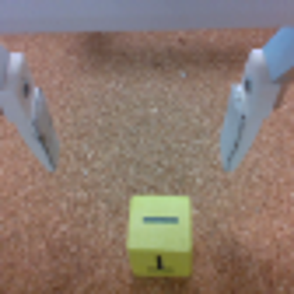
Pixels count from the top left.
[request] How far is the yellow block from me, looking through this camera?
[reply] approximately 198 mm
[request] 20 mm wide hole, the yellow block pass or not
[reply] no
